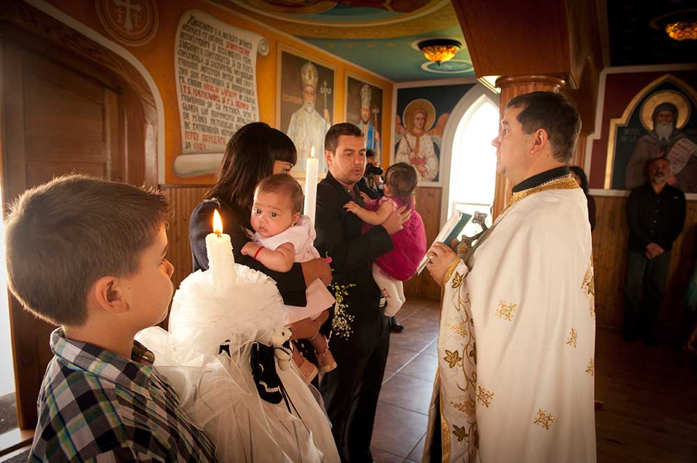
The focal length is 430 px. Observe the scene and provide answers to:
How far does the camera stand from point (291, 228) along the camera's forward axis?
1.46m

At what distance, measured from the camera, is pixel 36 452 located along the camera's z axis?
642mm

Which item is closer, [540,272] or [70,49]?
[540,272]

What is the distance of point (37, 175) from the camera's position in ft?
8.80

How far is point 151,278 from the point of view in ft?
2.53

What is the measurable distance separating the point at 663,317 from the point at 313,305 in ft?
17.9

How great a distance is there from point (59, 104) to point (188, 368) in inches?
108

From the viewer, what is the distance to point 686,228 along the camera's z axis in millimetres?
5043

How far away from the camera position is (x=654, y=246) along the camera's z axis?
481 cm

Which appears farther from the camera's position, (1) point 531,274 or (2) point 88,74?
(2) point 88,74

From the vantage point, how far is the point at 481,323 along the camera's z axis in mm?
1543

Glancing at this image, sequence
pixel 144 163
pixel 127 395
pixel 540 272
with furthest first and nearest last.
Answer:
pixel 144 163 → pixel 540 272 → pixel 127 395

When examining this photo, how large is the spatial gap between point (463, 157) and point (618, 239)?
96.4 inches

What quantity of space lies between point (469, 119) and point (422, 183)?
1.18 meters

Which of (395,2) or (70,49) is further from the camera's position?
(395,2)

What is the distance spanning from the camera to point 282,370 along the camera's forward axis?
101 cm

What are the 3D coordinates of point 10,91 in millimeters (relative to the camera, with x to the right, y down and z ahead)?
(-1980, -820, 2531)

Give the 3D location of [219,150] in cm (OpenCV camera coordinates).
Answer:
(-115, -72, 384)

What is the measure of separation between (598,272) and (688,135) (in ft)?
6.17

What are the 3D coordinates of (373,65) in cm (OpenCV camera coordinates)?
(33, -222, 577)

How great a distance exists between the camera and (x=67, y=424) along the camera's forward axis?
2.06 ft

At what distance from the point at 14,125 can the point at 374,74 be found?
4719mm

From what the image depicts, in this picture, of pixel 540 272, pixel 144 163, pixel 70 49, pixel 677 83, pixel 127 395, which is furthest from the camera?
pixel 677 83
